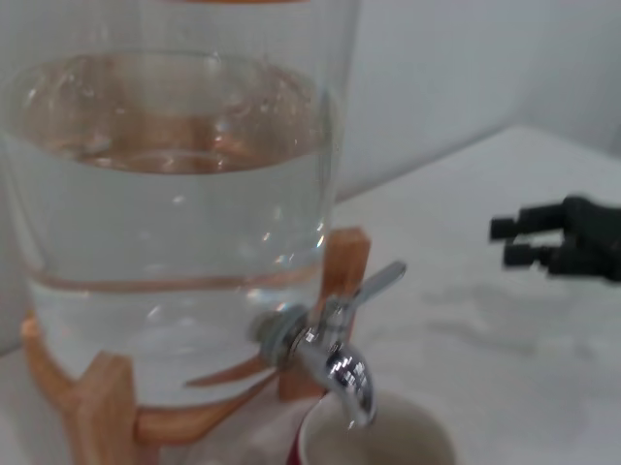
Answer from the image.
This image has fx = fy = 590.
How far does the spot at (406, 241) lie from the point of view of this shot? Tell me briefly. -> Roughly 0.590 meters.
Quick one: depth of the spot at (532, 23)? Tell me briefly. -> That's 0.747 meters.
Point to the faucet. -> (331, 356)
